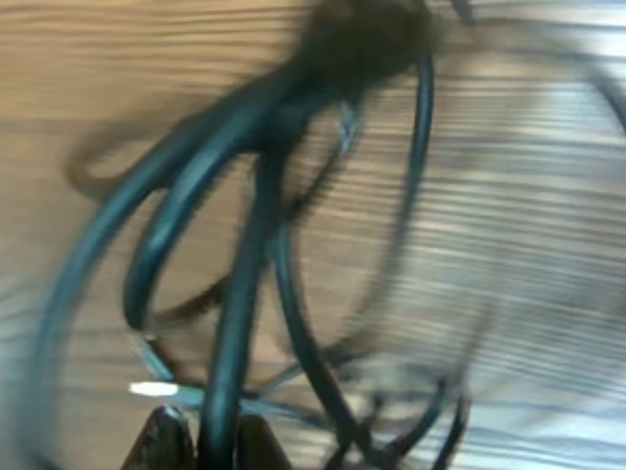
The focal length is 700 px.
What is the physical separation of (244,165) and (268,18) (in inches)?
2.51

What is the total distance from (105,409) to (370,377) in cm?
15.9

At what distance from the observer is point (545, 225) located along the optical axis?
0.26 m

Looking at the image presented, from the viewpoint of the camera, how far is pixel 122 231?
0.34 meters

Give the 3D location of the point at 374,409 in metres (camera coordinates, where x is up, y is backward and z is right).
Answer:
(-0.073, -0.302, 0.025)

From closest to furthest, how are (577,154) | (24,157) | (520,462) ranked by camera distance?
(577,154), (520,462), (24,157)

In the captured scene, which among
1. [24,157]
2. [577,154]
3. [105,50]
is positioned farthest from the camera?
[24,157]

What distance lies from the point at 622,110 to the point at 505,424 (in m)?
0.12

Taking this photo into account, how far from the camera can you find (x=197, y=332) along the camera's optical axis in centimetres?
33.4

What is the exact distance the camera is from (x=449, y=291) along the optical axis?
0.908 feet

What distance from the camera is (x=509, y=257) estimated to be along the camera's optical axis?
0.866 feet

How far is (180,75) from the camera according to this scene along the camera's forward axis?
30.7cm

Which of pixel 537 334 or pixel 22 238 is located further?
pixel 22 238

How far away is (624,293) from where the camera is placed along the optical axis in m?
0.25

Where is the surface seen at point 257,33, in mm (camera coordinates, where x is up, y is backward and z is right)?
(85, -287, -24)

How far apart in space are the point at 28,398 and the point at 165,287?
0.444ft

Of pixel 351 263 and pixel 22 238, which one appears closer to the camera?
pixel 351 263

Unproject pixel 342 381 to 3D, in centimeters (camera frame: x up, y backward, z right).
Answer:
(-6.2, -30.5, 1.2)

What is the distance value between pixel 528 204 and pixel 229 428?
196 mm

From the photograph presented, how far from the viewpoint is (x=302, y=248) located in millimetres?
300

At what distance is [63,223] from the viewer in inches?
14.10

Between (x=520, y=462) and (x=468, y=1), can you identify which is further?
(x=520, y=462)

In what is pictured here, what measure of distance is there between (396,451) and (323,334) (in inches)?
2.23
